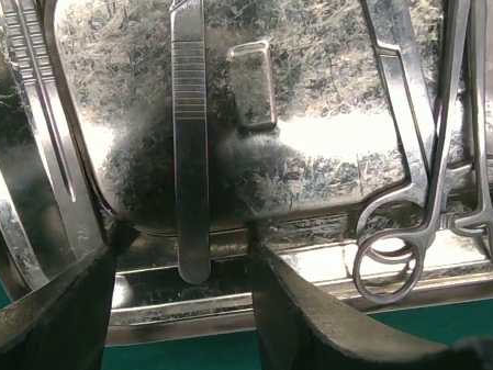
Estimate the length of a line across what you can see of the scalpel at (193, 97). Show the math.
Actual size: about 1.0 cm
Opposite edges: (173, 98), (207, 97)
Apparent size = sqrt((207 - 173)^2 + (98 - 97)^2) = 34 px
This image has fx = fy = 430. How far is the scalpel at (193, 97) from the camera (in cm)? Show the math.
Depth = focal length * actual size / apparent size = 430 * 1.0 / 34 = 12.6 cm
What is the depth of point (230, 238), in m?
0.15
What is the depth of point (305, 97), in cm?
12.7
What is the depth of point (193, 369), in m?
0.17
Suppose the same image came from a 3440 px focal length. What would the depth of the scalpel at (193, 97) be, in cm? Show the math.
Depth = focal length * actual size / apparent size = 3440 * 1.0 / 34 = 101.2 cm
